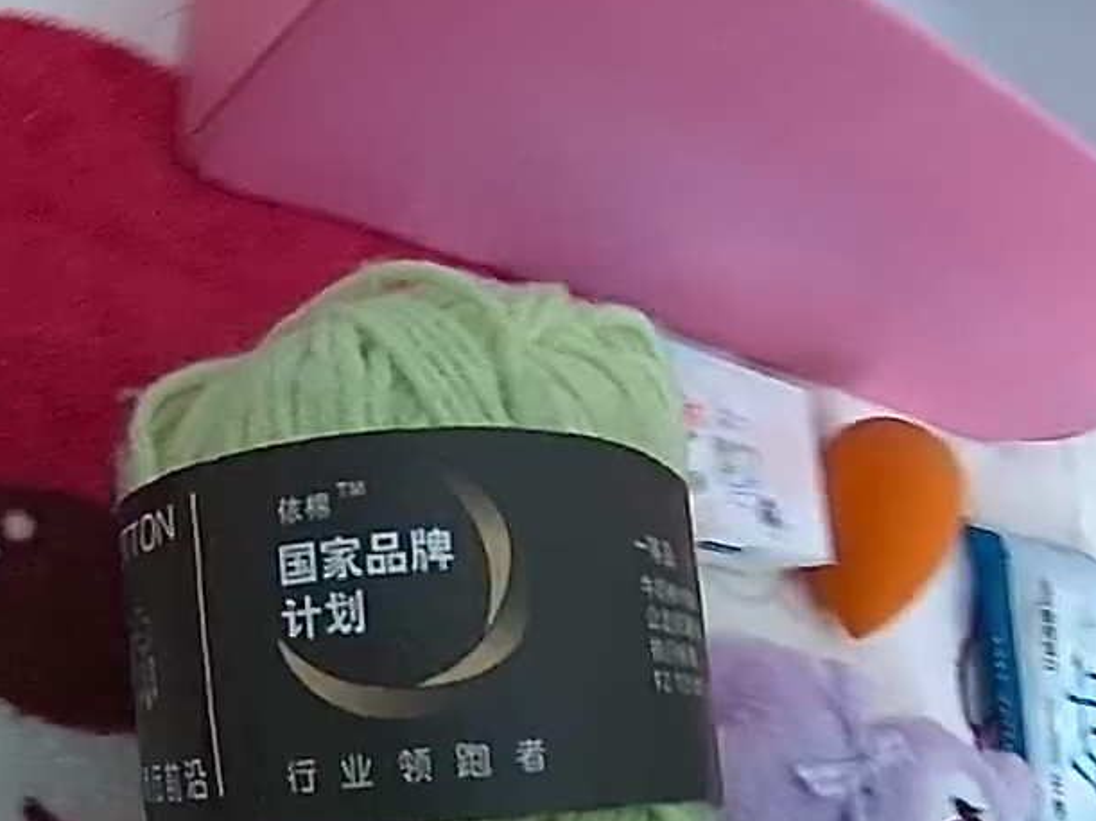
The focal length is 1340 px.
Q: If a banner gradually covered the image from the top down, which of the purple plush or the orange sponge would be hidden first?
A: The orange sponge
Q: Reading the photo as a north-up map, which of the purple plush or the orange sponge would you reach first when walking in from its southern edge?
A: The purple plush
